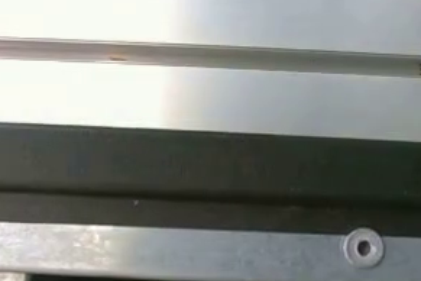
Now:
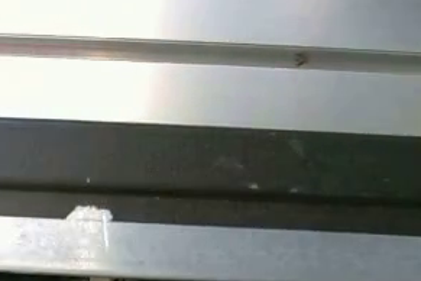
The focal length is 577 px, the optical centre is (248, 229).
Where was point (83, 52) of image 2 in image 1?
[214, 61]
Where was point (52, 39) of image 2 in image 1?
[184, 48]
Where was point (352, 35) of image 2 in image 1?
out of view
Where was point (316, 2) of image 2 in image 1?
out of view
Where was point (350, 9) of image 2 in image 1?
out of view
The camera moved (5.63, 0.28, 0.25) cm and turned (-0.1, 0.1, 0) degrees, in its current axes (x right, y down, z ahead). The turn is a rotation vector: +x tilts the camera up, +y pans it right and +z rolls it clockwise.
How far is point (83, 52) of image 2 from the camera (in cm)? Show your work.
Same point in image 1: (214, 61)
Lens distortion: small
Without the rotation = (214, 61) rotated by (0.1, -0.1, 0) degrees = (213, 60)
Shift in x = 213 − 83 = 130 px
Pixels from centre = 213 − 248 = -35 px
Depth = (focal length × move right − pixels from centre × move ahead) / shift = (577 × 5.63 − (-35) × 0.25) / 130 = (3248.51 − (-8.75)) / 130 = 3257.26 / 130 = 25.1 cm
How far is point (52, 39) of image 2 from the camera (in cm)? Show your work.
Same point in image 1: (184, 48)
Lens distortion: small
Without the rotation = (184, 48) rotated by (0.1, -0.1, 0) degrees = (183, 47)
Shift in x = 183 − 52 = 131 px
Pixels from centre = 183 − 248 = -65 px
Depth = (focal length × move right − pixels from centre × move ahead) / shift = (577 × 5.63 − (-65) × 0.25) / 131 = (3248.51 − (-16.25)) / 131 = 3264.76 / 131 = 24.9 cm
